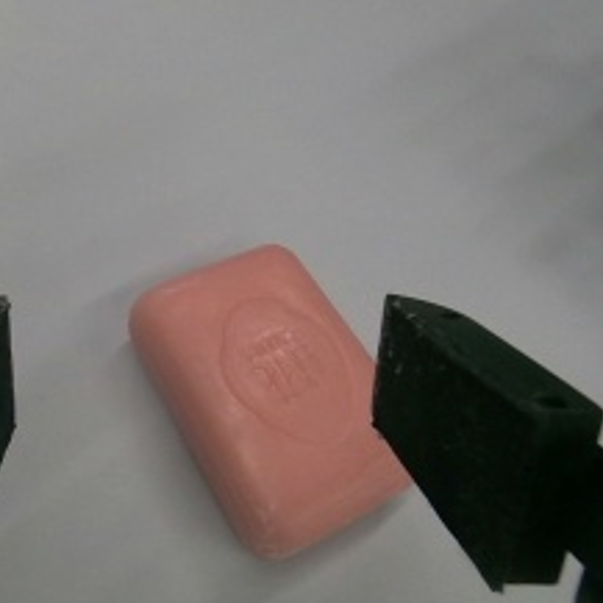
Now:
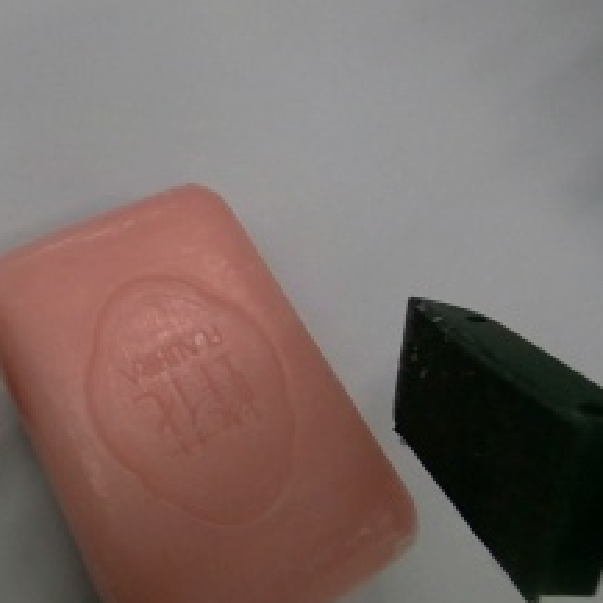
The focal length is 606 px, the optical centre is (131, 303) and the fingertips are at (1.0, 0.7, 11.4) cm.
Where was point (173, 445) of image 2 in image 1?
[278, 398]
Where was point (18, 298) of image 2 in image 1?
[169, 311]
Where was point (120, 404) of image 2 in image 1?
[242, 372]
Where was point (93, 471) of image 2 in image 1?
[228, 411]
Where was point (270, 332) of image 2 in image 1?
[331, 332]
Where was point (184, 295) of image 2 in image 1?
[276, 310]
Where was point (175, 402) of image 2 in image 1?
[276, 372]
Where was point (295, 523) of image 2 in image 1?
[357, 446]
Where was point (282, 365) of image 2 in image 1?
[340, 352]
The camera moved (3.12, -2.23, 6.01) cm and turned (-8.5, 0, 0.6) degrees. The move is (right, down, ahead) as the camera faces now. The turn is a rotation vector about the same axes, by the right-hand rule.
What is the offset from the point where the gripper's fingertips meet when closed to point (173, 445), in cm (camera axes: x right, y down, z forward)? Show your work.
Same point in image 1: (278, 398)
Lens distortion: small
With the camera's turn undone = (278, 398) rotated by (8.5, 0, -0.6) degrees = (277, 306)
Parallax in y = 306 − 445 = -139 px
Pixels from centre = 306 − 303 = 3 px
Depth = (focal length × move down − pixels from centre × move ahead) ÷ parallax = (606 × (-2.23) − 3 × 6.01) ÷ (-139) = (-1351.38 − 18.03) ÷ (-139) = -1369.41 ÷ (-139) = 9.9 cm
Right of the camera = (x − centre x) × depth ÷ focal length = (173 − 131) × 9.9 ÷ 606 = 0.7 cm
Down from the camera = (y − centre y) × depth ÷ focal length = (445 − 303) × 9.9 ÷ 606 = 2.3 cm
From the fingertips = (right, down, depth) − fingertips = (0.7, 2.3, 9.9) − (1.0, 0.7, 11.4) = (-0.3, 1.6, -1.5) cm
Would the fingertips close on that exact spot? maybe
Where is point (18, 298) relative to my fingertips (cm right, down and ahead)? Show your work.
Same point in image 1: (169, 311)
Lens distortion: small
With the camera's turn undone = (169, 311) rotated by (8.5, 0, -0.6) degrees = (169, 220)
Parallax in x = 169 − 18 = 151 px
Pixels from centre = 169 − 131 = 38 px
Depth = (focal length × move right − pixels from centre × move ahead) ÷ parallax = (606 × 3.12 − 38 × 6.01) ÷ 151 = (1890.72 − 228.38) ÷ 151 = 1662.34 ÷ 151 = 11.0 cm
Right of the camera = (x − centre x) × depth ÷ focal length = (18 − 131) × 11.0 ÷ 606 = -2.1 cm
Down from the camera = (y − centre y) × depth ÷ focal length = (298 − 303) × 11.0 ÷ 606 = -0.1 cm
From the fingertips = (right, down, depth) − fingertips = (-2.1, -0.1, 11.0) − (1.0, 0.7, 11.4) = (-3.1, -0.8, -0.4) cm
Would the fingertips close on that exact spot? maybe
